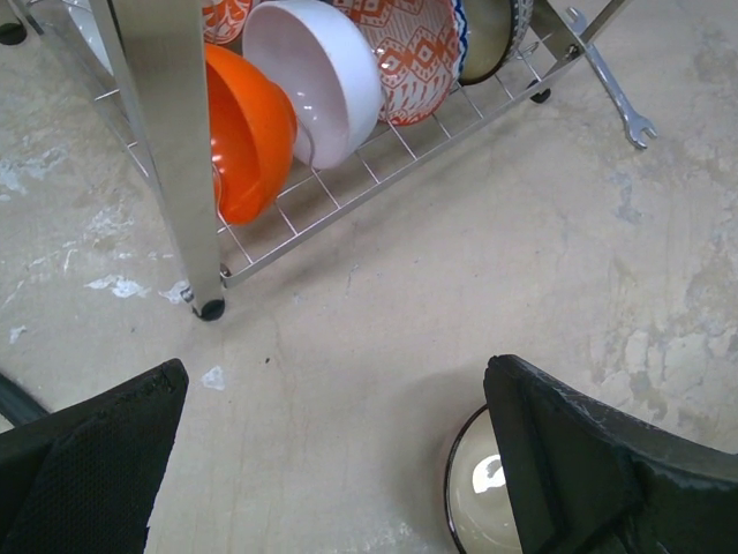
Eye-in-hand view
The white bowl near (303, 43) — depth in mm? 296 mm.
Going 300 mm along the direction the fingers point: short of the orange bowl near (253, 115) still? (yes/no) No.
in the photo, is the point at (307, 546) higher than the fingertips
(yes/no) No.
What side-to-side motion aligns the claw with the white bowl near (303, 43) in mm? Left by 32 mm.
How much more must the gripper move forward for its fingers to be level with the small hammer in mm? 74 mm.
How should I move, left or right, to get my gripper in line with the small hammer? Left.
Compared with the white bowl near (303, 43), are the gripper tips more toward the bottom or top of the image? Bottom.
